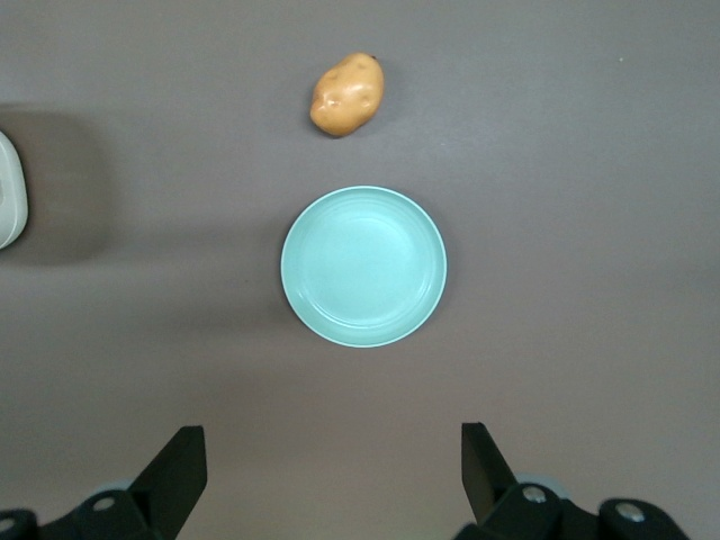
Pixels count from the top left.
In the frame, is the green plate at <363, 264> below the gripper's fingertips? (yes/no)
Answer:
No.
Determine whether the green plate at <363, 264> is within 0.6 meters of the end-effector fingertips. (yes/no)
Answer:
Yes.
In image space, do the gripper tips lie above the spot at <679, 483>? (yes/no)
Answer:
Yes.
